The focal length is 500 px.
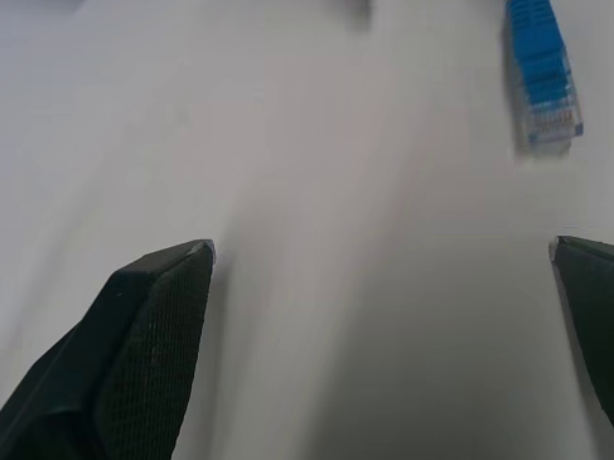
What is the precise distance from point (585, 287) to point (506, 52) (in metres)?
0.07

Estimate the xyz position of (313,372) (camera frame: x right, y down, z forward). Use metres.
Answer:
(0.001, 0.030, 0.105)

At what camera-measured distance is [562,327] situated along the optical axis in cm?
9.5

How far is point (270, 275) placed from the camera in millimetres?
116

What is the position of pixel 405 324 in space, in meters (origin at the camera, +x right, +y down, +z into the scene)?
(0.021, 0.020, 0.104)

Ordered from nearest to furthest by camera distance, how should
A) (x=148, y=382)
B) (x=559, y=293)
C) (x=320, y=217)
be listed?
1. (x=148, y=382)
2. (x=559, y=293)
3. (x=320, y=217)

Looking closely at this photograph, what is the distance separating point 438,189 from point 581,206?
0.03m

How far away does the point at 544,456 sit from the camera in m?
0.09

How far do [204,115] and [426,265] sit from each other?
7.6 cm

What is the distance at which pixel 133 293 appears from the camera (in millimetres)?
74

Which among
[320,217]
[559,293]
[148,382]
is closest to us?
[148,382]

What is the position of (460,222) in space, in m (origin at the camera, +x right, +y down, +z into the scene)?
(0.035, -0.002, 0.109)

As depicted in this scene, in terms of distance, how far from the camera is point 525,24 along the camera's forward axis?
0.374ft

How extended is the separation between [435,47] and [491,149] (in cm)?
3.5

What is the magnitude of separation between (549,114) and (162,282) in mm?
88

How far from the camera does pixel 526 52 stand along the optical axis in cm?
11.1

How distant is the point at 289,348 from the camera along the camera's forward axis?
10.8 cm

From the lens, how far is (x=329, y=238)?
11.6 cm

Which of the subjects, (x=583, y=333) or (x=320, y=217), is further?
(x=320, y=217)

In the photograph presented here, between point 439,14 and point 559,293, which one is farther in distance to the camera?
point 439,14

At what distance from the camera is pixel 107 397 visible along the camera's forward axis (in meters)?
0.06

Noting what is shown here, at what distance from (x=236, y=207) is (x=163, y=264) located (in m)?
0.04

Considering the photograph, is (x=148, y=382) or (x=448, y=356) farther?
(x=448, y=356)
